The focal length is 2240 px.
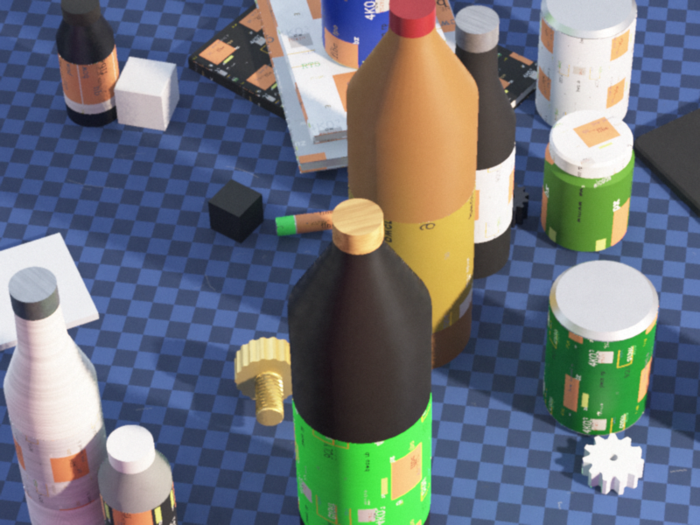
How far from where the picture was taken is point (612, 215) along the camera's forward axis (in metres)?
1.671

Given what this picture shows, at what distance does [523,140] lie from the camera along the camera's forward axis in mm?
1786

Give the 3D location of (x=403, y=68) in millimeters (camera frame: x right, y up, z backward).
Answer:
(35, 125, -1438)

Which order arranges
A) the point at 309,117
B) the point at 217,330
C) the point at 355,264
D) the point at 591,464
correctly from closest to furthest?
the point at 355,264 → the point at 591,464 → the point at 217,330 → the point at 309,117

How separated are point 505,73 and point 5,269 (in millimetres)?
439

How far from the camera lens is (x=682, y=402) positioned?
62.94 inches

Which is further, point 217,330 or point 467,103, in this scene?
point 217,330

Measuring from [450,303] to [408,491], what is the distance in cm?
19.2

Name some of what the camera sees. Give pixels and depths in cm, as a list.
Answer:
- cube [147,94]: 177.4 cm

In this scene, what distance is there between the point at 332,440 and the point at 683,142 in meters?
0.511

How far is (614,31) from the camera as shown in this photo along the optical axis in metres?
1.711

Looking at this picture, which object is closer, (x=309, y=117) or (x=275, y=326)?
(x=275, y=326)

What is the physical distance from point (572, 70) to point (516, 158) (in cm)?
8.6

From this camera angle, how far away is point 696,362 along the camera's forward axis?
1.624m

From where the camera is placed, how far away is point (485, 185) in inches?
63.48

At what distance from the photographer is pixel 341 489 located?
141.8 centimetres

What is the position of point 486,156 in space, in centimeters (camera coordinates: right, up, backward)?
(9.7, 7.6, -159.1)

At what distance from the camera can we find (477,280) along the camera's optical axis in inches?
66.26
